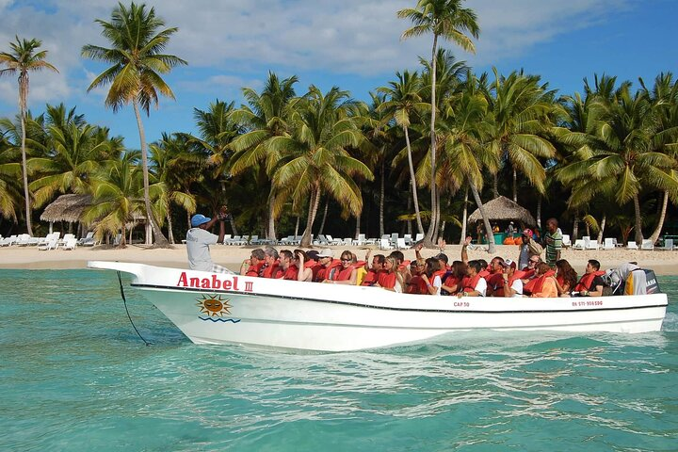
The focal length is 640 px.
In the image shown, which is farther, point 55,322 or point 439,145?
point 439,145

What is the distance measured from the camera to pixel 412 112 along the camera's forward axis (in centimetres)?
3231

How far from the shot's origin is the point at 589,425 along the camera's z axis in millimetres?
6715

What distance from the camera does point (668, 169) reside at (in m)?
27.9

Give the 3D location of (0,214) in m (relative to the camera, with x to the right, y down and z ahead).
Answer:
(-21.47, -0.75, 40.34)

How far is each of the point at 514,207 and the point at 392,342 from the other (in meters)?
23.1

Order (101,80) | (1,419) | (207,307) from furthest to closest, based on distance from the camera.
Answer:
(101,80) → (207,307) → (1,419)

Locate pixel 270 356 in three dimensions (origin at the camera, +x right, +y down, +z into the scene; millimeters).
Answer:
(-967, 1848, 9016)

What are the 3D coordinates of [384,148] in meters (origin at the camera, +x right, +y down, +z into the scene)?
(2.46, -4.19, 34.28)

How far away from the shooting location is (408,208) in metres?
37.9

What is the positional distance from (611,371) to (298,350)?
4.35 metres

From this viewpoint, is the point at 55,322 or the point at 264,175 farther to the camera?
the point at 264,175

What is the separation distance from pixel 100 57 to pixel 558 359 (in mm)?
25888

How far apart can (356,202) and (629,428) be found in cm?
2222

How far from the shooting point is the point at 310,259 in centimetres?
1103

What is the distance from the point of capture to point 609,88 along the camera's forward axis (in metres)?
34.9

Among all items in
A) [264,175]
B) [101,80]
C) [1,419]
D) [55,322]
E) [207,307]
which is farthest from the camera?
[264,175]

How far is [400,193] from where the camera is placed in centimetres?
3841

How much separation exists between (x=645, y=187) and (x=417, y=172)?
1076 centimetres

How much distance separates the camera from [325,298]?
8570 mm

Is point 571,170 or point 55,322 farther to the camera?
point 571,170

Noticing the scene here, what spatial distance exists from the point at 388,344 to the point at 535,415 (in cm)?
266

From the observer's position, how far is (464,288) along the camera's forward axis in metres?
10.0
